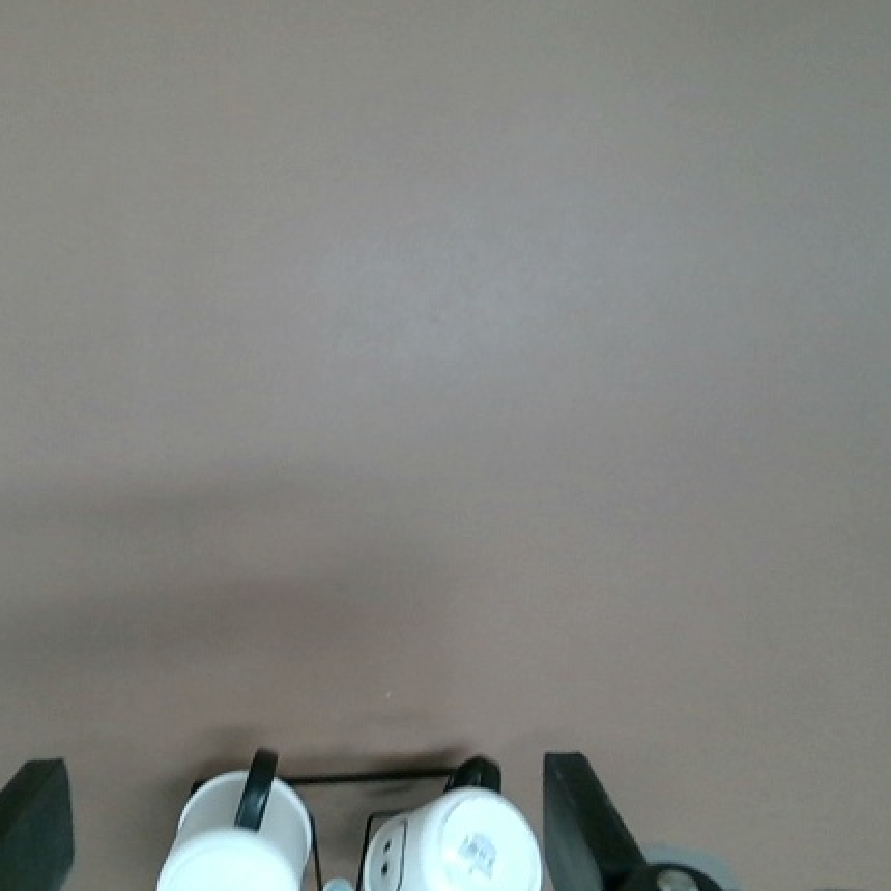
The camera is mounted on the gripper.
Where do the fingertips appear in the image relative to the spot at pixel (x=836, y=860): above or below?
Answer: above
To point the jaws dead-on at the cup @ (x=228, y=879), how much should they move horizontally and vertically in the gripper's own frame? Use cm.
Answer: left by 6.7 cm and down by 22.2 cm
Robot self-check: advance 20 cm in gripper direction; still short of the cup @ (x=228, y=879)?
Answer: yes
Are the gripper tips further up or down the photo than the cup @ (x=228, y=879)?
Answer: up
